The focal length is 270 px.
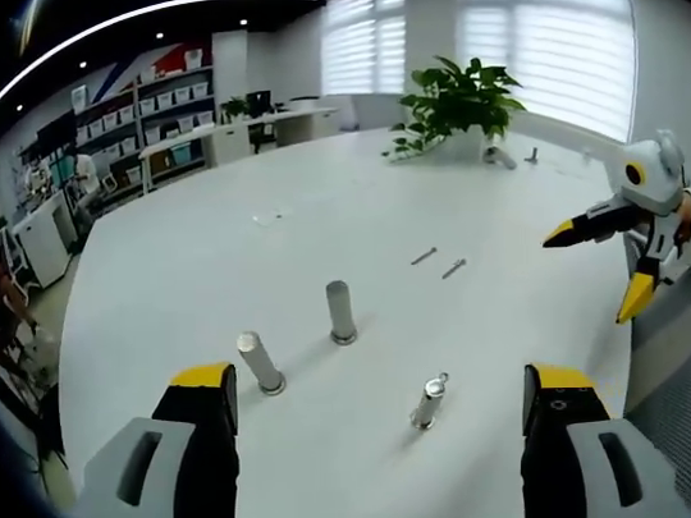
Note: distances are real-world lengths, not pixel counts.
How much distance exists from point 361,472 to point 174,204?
28.87 inches

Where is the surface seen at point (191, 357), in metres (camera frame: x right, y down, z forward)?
(-0.168, 0.105, 0.244)

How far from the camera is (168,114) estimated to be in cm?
344.2

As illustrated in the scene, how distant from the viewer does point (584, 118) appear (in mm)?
1317

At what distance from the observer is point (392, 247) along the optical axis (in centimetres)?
39.0

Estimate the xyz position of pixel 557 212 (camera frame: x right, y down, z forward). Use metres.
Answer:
(0.473, -0.102, 0.469)

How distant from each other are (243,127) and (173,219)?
2318mm

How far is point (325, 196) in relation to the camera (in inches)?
22.23

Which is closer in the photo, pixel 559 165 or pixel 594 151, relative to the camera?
pixel 559 165

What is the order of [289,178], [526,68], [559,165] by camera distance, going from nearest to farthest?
[289,178] → [559,165] → [526,68]

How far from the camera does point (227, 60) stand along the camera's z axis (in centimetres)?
367.3

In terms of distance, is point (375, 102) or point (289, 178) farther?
point (375, 102)

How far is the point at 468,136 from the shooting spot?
2.480ft

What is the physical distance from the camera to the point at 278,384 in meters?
0.22

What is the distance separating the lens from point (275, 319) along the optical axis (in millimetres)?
289

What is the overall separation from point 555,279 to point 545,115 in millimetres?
2239

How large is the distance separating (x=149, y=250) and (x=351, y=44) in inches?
151.41

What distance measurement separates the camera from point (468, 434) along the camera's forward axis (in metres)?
0.17

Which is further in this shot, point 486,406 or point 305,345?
point 305,345

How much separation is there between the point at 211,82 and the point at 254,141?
1878 millimetres

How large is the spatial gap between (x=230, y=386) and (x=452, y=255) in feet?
1.12

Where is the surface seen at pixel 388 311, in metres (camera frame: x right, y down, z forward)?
(0.046, 0.057, 0.289)

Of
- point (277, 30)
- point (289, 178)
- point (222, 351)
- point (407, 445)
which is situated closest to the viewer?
point (407, 445)
